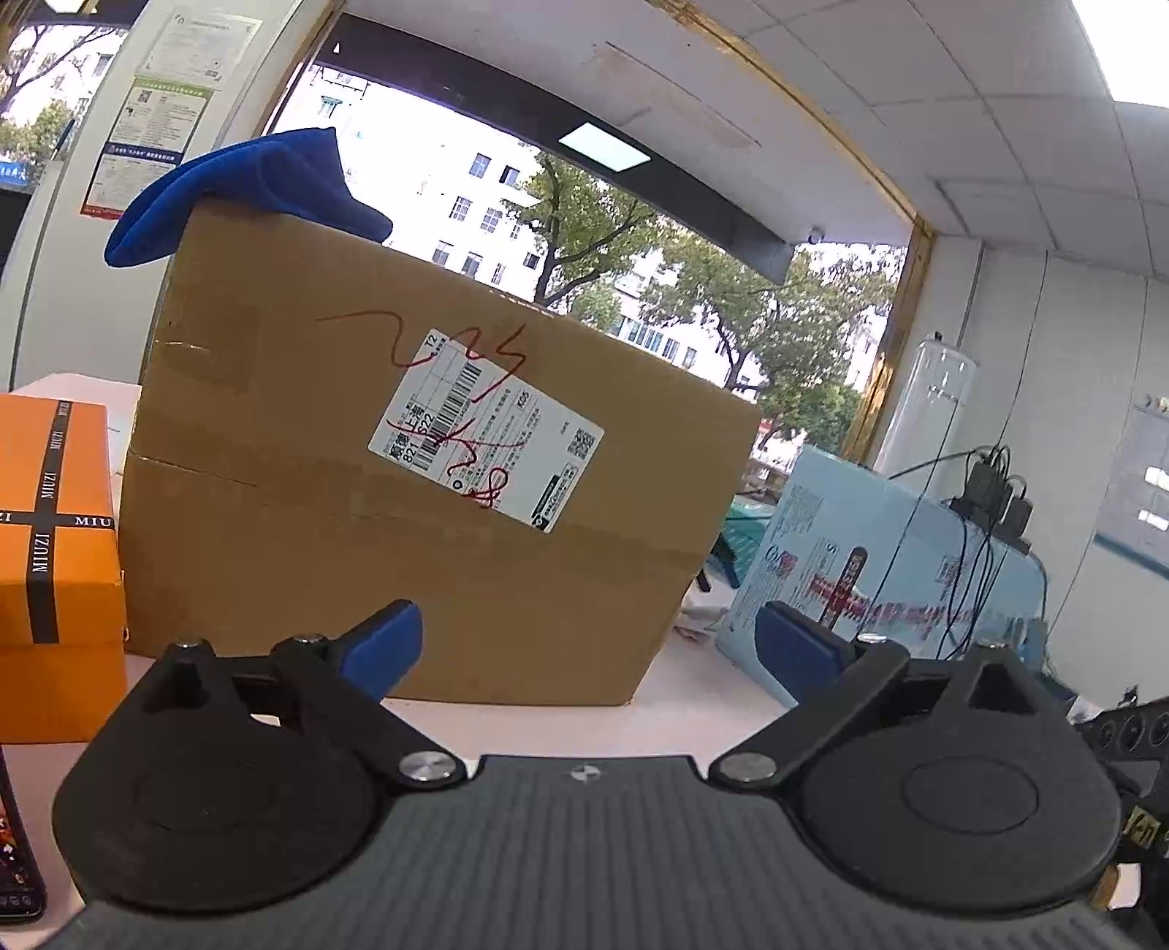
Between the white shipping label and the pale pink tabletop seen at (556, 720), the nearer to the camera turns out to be the white shipping label.
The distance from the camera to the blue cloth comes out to 20.7 cm.
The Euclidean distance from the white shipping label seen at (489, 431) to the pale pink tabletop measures 24.5 cm.
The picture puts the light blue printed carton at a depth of 51.6 cm.
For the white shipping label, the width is 7.7 cm.
